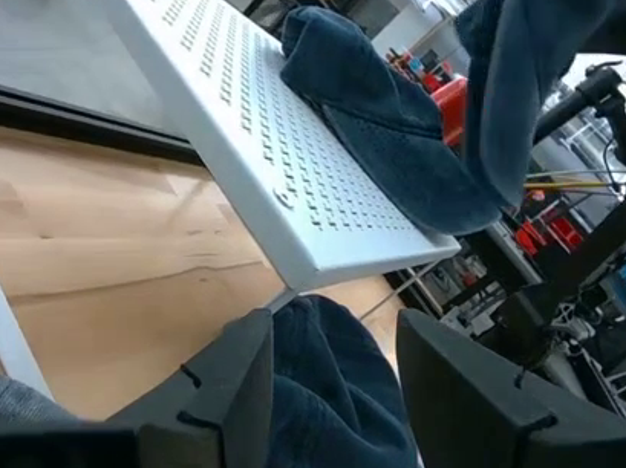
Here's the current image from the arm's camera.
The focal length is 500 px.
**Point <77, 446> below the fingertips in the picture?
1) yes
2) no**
1

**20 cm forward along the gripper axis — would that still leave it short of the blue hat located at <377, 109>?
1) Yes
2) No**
1

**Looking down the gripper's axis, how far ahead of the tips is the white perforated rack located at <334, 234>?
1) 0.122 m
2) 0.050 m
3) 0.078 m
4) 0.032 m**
3

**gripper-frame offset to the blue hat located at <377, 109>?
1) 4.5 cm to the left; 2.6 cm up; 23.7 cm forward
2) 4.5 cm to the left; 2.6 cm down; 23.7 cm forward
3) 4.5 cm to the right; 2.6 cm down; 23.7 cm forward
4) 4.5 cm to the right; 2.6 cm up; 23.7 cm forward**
4

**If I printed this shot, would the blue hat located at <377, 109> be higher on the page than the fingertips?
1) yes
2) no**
1

